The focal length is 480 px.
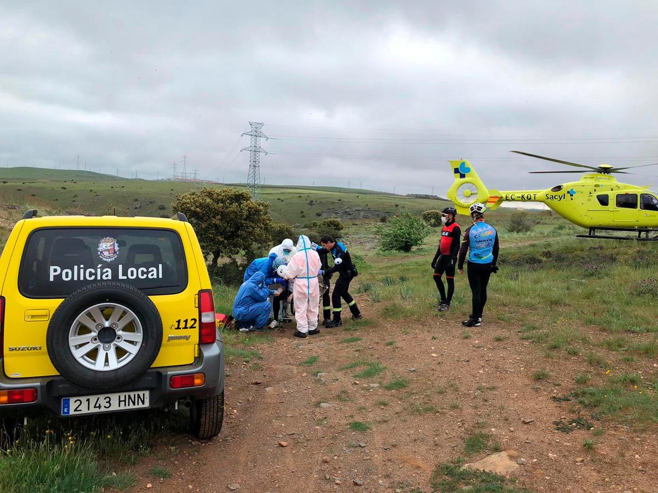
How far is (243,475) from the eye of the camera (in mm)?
3828

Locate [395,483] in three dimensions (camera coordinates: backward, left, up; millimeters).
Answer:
(-3646, -504, -1809)

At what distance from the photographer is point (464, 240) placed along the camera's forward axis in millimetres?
8086

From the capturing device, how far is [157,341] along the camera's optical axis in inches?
142

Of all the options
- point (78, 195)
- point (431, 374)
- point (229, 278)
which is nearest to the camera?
point (431, 374)

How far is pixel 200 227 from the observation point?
1508 cm

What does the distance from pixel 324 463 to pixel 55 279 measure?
8.53 ft

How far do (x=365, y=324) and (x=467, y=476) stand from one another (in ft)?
17.2

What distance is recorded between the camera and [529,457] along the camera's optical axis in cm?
382

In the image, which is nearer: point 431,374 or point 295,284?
point 431,374

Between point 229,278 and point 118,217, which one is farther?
point 229,278

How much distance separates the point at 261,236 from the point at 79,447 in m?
12.8

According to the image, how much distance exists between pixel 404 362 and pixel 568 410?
7.46ft

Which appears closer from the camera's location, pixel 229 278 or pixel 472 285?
pixel 472 285

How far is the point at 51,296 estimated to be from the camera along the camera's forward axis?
11.7 feet

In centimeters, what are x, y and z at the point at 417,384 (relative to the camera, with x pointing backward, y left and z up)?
(-567, -104, -163)

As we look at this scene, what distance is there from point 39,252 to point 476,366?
16.3ft

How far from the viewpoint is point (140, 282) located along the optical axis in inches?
152

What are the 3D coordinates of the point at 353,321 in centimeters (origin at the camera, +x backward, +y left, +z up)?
(-913, -48, -144)

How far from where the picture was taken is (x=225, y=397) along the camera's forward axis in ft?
18.2

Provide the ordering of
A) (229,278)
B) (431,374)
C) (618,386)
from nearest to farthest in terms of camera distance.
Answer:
(618,386), (431,374), (229,278)

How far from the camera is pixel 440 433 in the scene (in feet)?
14.5

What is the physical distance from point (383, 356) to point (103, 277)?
4.20m
